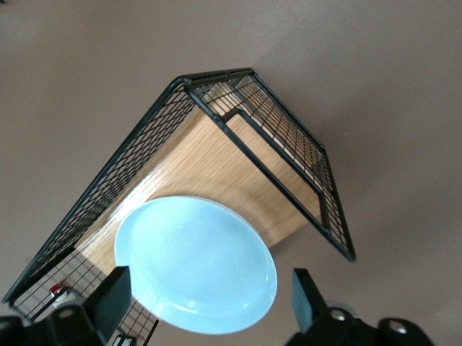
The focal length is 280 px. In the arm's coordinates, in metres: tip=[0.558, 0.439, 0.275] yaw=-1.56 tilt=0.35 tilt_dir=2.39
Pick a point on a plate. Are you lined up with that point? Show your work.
Plate: at (203, 269)
Where the gripper would land: (248, 195)
Gap right in the image ≈ -0.049 m
Gap up in the image ≈ -0.094 m
Image right, in the arm's axes = (cos(yaw), sin(yaw)) = (cos(-1.56), sin(-1.56)) = (0.011, -1.000)
Image up, in the arm's axes = (-sin(yaw), cos(yaw)) = (1.000, 0.011)
Move = gap right · image right + gap up · image up = -0.049 · (0.011, -1.000) + (-0.094) · (1.000, 0.011) = (-0.095, 0.048) m
New position = tip + move = (0.558, 0.439) + (-0.095, 0.048) = (0.463, 0.487) m
Length of the move = √((-0.095)² + 0.048²) = 0.106 m
Lined up (within 0.02 m)? 0.106 ≥ 0.02, so no
